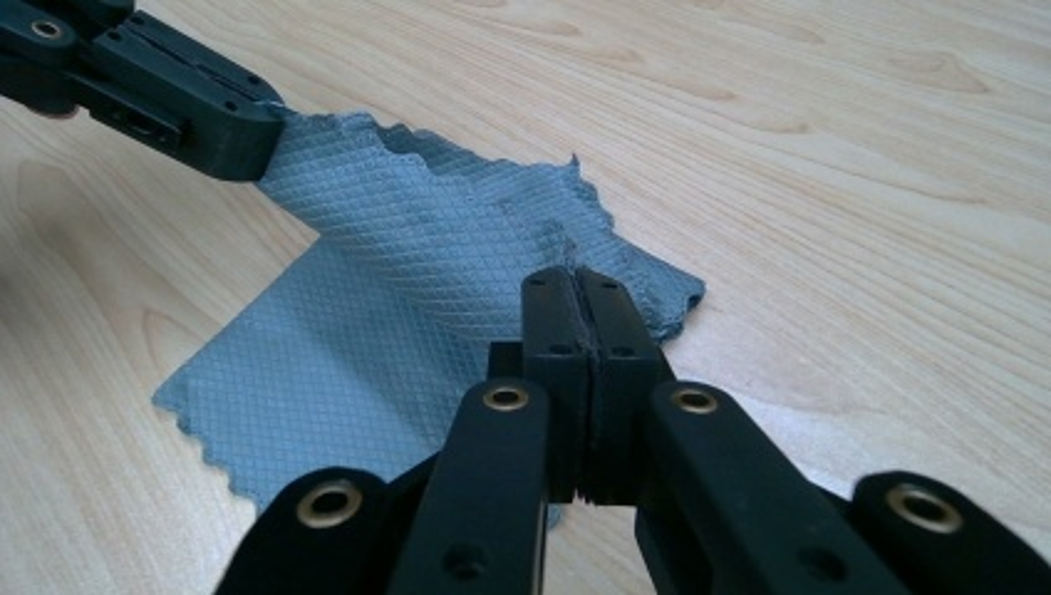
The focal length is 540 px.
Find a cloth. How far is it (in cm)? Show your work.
Pixel: (323, 385)
Endpoints: (166, 383), (579, 172)
Apparent size = sqrt((579 - 166)^2 + (383 - 172)^2) = 464 px
Real size: about 15.8 cm
Depth = focal length * real size / apparent size = 540 * 15.8 / 464 = 18.4 cm
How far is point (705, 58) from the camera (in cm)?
24.6
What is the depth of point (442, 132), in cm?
23.4
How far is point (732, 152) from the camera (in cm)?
21.2
